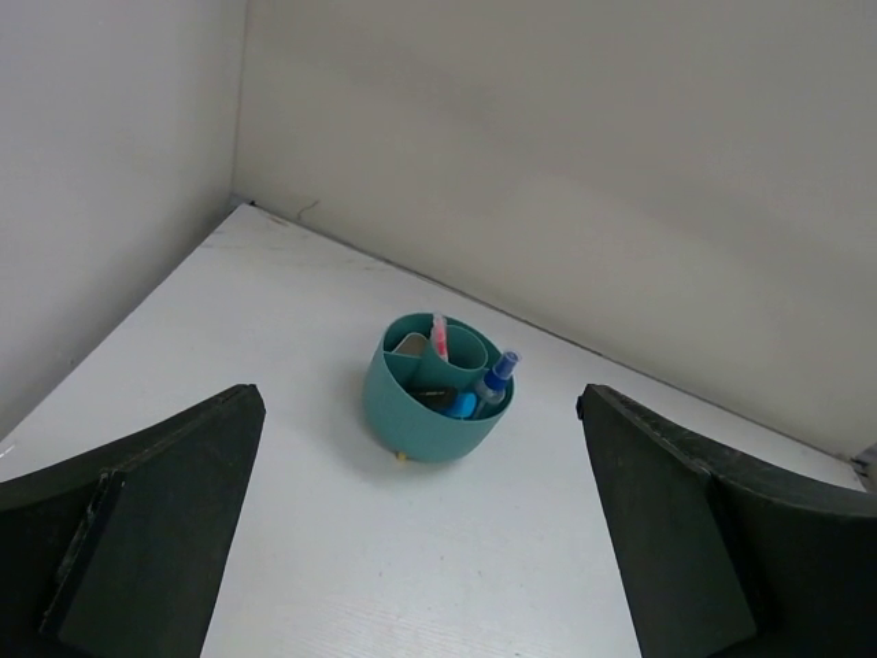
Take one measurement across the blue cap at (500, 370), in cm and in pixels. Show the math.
Physical size ≈ 4.0 cm
Edges: (492, 388), (510, 351)
Size in the image = √((510 − 492)² + (388 − 351)²) = 41 px
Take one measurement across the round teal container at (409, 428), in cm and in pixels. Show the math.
Physical size ≈ 14.5 cm
Edges: (404, 454), (468, 326)
Size in the image = √((468 − 404)² + (454 − 326)²) = 143 px
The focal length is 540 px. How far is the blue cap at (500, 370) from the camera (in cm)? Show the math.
Distance from the camera = focal length × physical size ÷ size in the image = 540 × 4.0 ÷ 41 = 52.7 cm
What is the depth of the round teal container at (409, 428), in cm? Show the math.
Distance from the camera = focal length × physical size ÷ size in the image = 540 × 14.5 ÷ 143 = 54.8 cm
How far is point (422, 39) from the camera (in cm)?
63.4
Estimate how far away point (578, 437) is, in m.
0.694
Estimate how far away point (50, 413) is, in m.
0.450
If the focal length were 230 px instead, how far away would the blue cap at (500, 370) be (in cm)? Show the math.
Distance from the camera = focal length × physical size ÷ size in the image = 230 × 4.0 ÷ 41 = 22.4 cm
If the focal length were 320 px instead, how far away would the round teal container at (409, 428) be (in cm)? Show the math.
Distance from the camera = focal length × physical size ÷ size in the image = 320 × 14.5 ÷ 143 = 32.4 cm
